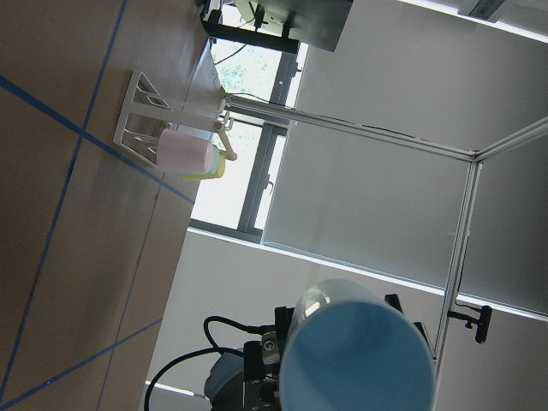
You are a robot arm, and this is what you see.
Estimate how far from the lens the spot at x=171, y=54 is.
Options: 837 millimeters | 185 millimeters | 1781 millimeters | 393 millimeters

837 millimeters

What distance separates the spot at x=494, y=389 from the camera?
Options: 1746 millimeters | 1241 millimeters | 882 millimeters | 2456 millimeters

2456 millimeters

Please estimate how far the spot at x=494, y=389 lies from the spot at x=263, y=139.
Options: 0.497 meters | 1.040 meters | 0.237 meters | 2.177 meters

2.177 meters

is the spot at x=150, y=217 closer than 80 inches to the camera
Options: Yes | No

Yes

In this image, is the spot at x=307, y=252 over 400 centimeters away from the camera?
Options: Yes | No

No

